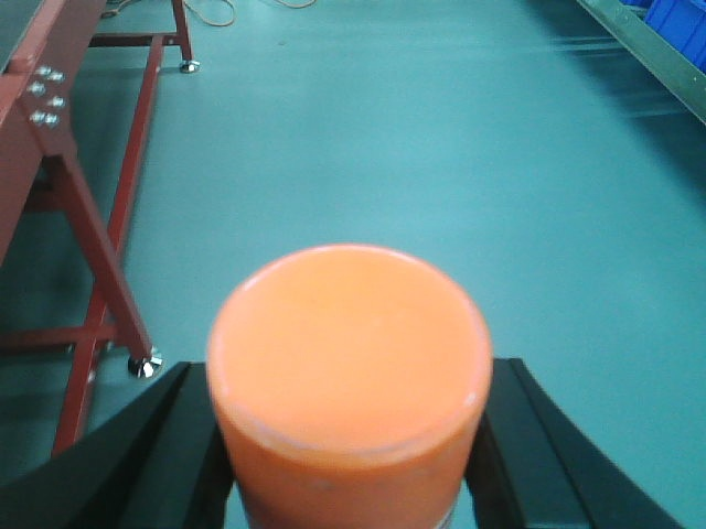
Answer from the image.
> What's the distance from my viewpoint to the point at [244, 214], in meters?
1.625 m
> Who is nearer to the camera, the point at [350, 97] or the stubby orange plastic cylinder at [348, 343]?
the stubby orange plastic cylinder at [348, 343]
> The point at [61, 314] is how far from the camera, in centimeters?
137.5 cm
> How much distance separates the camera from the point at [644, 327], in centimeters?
137.5 cm
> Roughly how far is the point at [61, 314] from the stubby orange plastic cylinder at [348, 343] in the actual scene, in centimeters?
146.6 cm
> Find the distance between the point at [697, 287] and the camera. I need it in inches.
58.8 in
